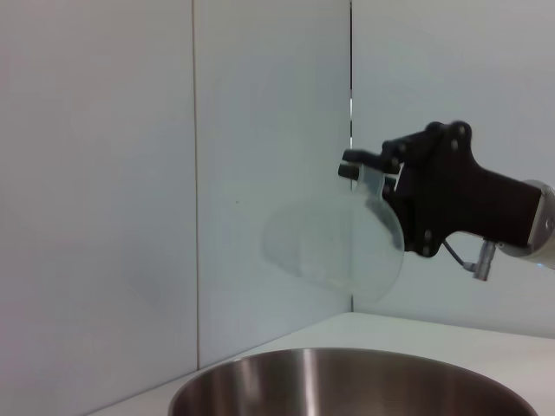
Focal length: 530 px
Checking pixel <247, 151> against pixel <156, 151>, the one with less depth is pixel <156, 151>.
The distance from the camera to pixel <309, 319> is 859 millimetres.
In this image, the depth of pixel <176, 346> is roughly 627 millimetres.
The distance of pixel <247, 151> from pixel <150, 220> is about 194 millimetres.
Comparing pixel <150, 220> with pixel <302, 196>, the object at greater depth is pixel <302, 196>.
